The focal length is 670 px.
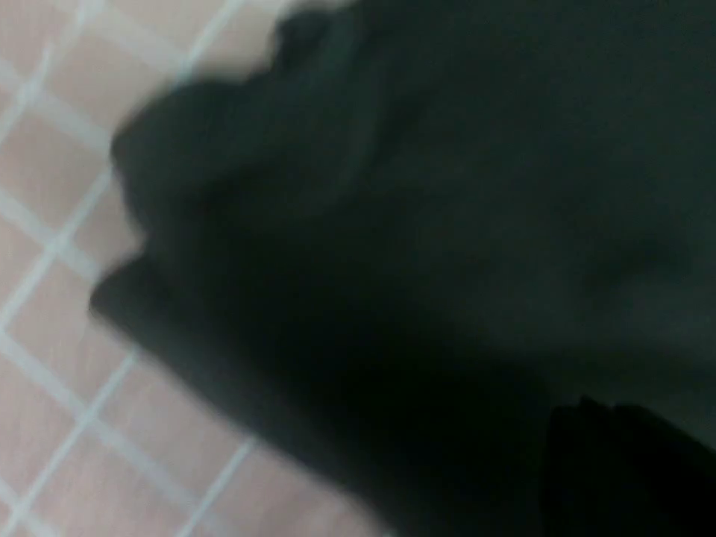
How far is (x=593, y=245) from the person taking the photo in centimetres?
18.4

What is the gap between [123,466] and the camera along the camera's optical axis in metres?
0.202

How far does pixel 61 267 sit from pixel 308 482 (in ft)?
0.347

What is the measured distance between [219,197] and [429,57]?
0.075 meters

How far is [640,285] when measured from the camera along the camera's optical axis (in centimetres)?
18.1

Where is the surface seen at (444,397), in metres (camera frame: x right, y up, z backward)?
(0.024, -0.036, -0.190)

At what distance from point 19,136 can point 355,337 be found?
0.137 m

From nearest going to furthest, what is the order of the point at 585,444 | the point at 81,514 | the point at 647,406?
the point at 585,444
the point at 647,406
the point at 81,514

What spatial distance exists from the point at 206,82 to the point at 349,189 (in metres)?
0.059

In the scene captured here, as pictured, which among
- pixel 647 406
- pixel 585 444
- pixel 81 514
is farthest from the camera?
pixel 81 514

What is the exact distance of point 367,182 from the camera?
0.199 meters

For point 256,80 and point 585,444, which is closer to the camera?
point 585,444

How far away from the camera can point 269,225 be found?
0.204 m

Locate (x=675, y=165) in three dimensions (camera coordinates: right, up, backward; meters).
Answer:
(0.083, 0.027, -0.181)

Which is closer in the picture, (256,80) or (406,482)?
(406,482)

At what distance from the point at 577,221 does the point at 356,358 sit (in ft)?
0.237

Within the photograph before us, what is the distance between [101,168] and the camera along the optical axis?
22.1cm

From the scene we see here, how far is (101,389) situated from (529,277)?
0.133 meters

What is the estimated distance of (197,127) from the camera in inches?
8.34

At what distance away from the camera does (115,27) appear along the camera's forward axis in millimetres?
231

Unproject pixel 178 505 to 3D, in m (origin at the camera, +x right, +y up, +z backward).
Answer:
(-0.052, -0.069, -0.196)

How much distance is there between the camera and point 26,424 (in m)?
0.212

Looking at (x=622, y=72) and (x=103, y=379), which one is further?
(x=103, y=379)
